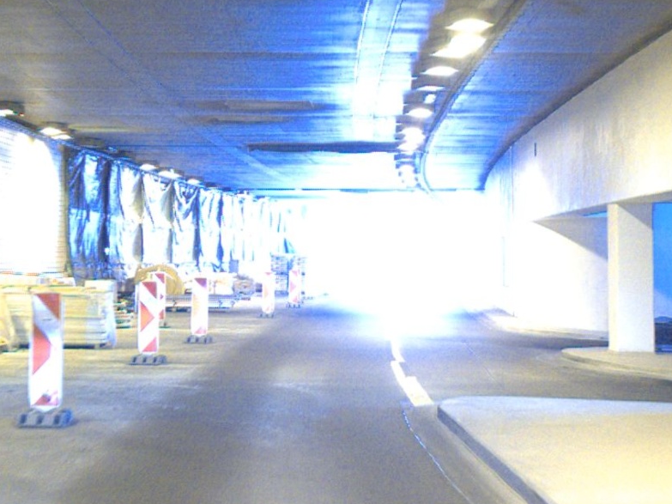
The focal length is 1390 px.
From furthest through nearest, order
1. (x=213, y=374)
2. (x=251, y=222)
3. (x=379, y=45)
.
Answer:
(x=251, y=222) → (x=379, y=45) → (x=213, y=374)

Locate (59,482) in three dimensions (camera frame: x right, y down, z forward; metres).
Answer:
(-1.84, 1.47, 9.15)

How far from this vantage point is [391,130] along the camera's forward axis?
108 ft

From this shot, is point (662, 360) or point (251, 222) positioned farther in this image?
point (251, 222)

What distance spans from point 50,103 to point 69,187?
337 inches

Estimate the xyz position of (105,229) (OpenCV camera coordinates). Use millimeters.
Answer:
(-6871, -648, 41081)

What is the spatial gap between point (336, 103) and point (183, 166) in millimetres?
20449

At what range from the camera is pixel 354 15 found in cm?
1759

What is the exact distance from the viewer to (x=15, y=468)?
9.97 metres

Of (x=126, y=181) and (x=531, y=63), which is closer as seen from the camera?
(x=531, y=63)

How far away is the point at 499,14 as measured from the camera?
56.6 feet

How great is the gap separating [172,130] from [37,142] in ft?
10.7

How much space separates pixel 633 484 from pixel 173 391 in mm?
8244

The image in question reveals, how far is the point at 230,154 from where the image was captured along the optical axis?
40.9 metres

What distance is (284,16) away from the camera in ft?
57.8

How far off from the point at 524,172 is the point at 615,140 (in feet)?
39.4

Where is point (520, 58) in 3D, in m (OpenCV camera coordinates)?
(2.79, -2.80, 21.31)

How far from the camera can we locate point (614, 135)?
22471 mm

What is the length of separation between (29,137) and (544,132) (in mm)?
11766

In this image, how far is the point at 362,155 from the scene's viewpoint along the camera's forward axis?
4115 cm

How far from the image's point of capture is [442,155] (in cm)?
4110

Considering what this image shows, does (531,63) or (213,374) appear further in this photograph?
(531,63)

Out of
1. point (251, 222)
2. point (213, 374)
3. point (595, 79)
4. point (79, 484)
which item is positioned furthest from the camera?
point (251, 222)
